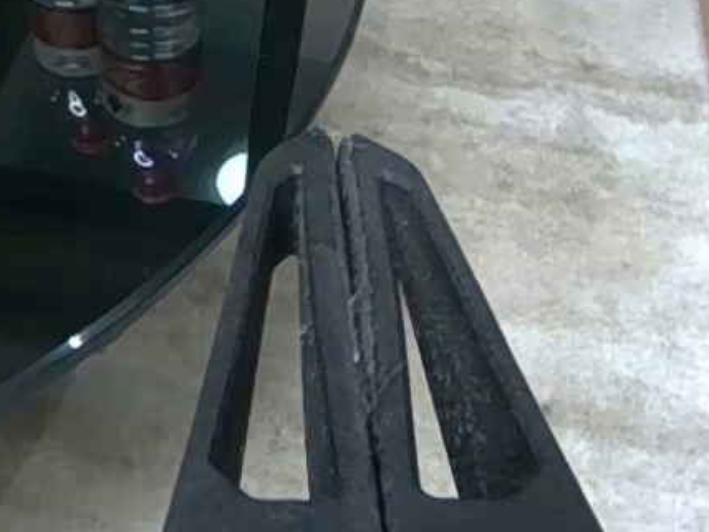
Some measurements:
**Question:** Range to the spot at (622, 29) (cm)? Round it. Don't use digits.
**Answer:** One hundred thirty-seven centimetres.

**Question:** distance the spot at (118, 269) and the spot at (166, 444)
Report lengths in cm. Round it. Don't use digits.
**Answer:** Forty-seven centimetres.

**Question:** Checking: how far is the spot at (118, 269) from my camera right now (cm)? Round it. Don't use digits.
**Answer:** Forty-five centimetres.

